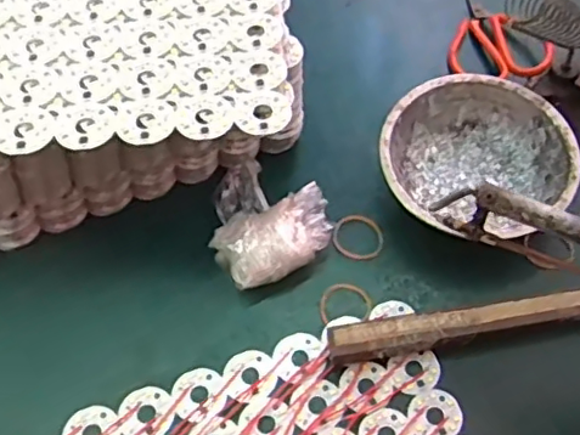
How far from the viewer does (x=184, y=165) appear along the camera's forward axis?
18.38 inches

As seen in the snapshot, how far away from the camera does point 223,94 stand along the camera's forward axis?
0.385 m

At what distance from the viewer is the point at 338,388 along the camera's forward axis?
39.5 cm

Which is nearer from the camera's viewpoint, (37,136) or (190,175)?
(37,136)

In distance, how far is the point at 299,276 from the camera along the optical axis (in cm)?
43.9

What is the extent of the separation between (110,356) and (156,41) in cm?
18.7

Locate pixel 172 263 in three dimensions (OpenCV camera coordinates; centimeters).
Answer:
(-7.6, 3.0, 45.6)

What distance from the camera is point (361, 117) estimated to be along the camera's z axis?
50.5cm

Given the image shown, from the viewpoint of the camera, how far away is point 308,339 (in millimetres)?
412

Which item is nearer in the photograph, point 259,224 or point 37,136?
point 37,136

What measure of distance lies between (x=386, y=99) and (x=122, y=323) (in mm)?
247

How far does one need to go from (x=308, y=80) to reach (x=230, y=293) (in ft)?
0.639

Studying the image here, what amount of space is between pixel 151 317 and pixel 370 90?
0.234 meters

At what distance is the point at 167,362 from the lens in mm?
412

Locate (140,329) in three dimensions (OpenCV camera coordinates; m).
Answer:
(-0.090, 0.069, 0.426)

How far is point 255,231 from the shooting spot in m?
0.424

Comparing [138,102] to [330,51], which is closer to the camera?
[138,102]

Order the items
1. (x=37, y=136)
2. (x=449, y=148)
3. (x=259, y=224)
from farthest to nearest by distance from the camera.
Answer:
(x=449, y=148)
(x=259, y=224)
(x=37, y=136)

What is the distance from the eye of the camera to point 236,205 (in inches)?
18.31

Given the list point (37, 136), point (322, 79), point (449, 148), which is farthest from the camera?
point (322, 79)

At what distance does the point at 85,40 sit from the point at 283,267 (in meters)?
0.174

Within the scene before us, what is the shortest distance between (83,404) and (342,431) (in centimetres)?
14.9

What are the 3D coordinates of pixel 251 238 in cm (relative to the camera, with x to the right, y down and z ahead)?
(-2.3, 1.3, 42.0)
